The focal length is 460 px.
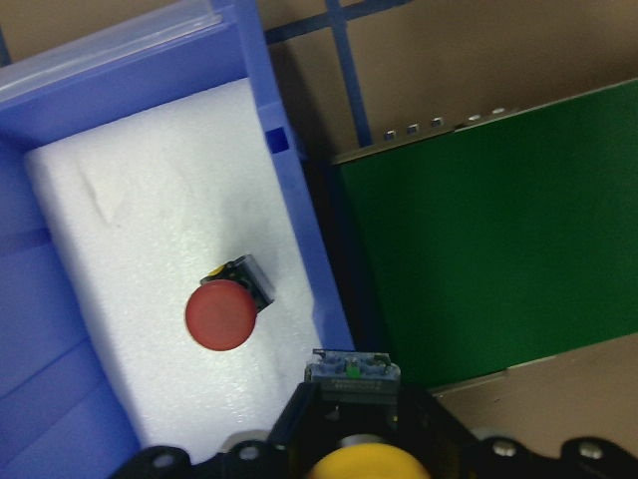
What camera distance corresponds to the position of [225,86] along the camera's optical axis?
0.302m

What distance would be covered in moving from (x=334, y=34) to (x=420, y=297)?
0.611 feet

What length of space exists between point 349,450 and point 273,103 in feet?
0.488

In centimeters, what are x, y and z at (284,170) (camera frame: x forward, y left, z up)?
(20.7, 1.7, 3.2)

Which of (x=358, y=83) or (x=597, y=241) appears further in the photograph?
(x=358, y=83)

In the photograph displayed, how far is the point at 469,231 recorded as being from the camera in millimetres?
272

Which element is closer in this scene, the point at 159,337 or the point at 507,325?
the point at 507,325

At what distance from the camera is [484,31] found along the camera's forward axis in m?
0.323

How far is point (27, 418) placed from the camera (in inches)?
10.20

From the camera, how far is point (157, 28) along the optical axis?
23.2 cm

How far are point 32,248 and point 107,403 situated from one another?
11.5 centimetres

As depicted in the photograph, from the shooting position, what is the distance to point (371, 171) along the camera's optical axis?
262 millimetres

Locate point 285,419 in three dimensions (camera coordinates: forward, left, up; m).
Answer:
(0.126, 0.010, -0.049)

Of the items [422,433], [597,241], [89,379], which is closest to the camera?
[422,433]

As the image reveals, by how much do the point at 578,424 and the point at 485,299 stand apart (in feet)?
0.611

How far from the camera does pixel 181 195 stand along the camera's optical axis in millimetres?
307

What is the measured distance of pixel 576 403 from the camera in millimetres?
373

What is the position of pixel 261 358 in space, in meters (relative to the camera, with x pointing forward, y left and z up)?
(0.320, 0.042, -0.081)

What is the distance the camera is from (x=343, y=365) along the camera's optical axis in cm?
16.2

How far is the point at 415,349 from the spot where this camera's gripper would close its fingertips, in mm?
127

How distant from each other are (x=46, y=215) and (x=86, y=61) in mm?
120

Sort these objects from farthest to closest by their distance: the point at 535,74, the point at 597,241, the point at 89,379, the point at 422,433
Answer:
the point at 535,74 → the point at 89,379 → the point at 597,241 → the point at 422,433

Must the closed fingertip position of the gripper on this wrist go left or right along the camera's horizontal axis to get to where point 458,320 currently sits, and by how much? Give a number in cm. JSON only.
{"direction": "right", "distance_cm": 7.0}

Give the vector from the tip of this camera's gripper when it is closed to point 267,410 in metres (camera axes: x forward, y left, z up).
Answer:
(0.161, 0.050, -0.060)

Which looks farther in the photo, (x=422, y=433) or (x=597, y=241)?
(x=597, y=241)

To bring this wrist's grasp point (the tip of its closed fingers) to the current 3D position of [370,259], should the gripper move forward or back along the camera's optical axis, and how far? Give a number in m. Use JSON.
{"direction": "forward", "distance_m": 0.110}

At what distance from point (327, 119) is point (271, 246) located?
9.7cm
